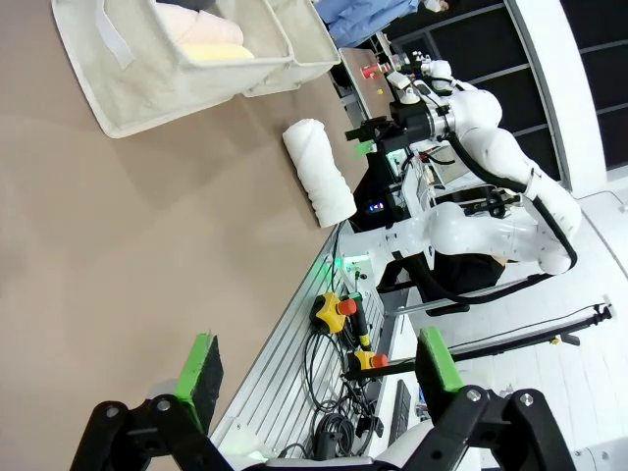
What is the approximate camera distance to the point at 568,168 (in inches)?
137.84

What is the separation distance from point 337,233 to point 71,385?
37.63 inches

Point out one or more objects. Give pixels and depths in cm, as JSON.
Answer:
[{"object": "white towel", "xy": [319, 183], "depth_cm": 66.4}]

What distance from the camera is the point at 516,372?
252.6cm

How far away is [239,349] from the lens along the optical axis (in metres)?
0.428

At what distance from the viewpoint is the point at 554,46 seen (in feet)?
9.639

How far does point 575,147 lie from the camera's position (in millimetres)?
3359

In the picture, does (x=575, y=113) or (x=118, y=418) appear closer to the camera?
(x=118, y=418)

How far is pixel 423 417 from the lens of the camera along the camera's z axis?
1.273m

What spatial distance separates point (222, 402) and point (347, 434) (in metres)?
0.563

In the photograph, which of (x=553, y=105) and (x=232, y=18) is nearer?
(x=232, y=18)

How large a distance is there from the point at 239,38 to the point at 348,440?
2.977 ft

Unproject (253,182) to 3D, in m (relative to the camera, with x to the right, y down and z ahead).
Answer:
(-0.094, -0.093, 0.552)

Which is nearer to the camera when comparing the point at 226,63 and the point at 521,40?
the point at 226,63

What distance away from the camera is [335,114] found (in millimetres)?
1002

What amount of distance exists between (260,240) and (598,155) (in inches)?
182.19

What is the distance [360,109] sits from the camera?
6.787ft

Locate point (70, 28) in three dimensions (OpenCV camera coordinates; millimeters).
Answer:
(-266, -233, 273)
